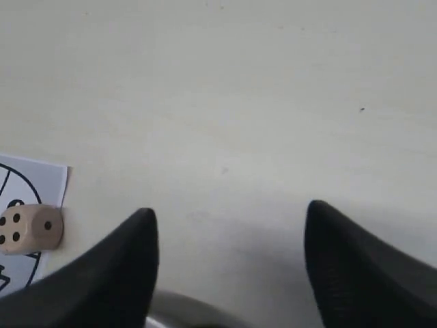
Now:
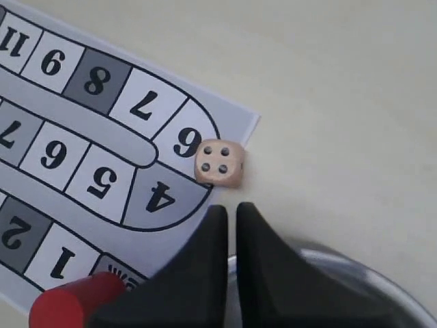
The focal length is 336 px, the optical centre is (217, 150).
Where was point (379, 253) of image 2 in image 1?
[199, 276]
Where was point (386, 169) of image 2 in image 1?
[189, 183]
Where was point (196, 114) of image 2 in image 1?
[18, 184]
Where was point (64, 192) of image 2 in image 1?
out of view
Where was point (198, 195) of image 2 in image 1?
[29, 267]
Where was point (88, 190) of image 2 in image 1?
out of view
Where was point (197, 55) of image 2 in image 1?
[12, 126]
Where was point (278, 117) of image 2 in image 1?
[87, 162]
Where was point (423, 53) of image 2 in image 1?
[198, 56]
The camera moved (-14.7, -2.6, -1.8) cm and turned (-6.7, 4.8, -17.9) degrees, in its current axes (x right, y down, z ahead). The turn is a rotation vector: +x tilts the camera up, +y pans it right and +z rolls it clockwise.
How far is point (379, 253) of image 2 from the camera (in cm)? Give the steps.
In image 1: (199, 276)
Lens distortion: small
Without the rotation = (199, 276) rotated by (6.7, -4.8, 17.9) degrees = (141, 219)
Shift in x = 141 - 379 = -238 px
Pixels from centre = 141 - 217 = -76 px
Depth = (focal length * move right - pixels from centre * move ahead) / shift = (336 * (-14.7) - (-76) * (-1.8)) / (-238) = (-4939.2 - 136.8) / (-238) = -5076 / (-238) = 21.3 cm
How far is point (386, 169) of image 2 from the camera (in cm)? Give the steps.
In image 1: (189, 183)
Lens distortion: small
Without the rotation = (189, 183) rotated by (6.7, -4.8, 17.9) degrees = (158, 130)
Shift in x = 158 - 386 = -228 px
Pixels from centre = 158 - 217 = -59 px
Depth = (focal length * move right - pixels from centre * move ahead) / shift = (336 * (-14.7) - (-59) * (-1.8)) / (-228) = (-4939.2 - 106.2) / (-228) = -5045.4 / (-228) = 22.1 cm
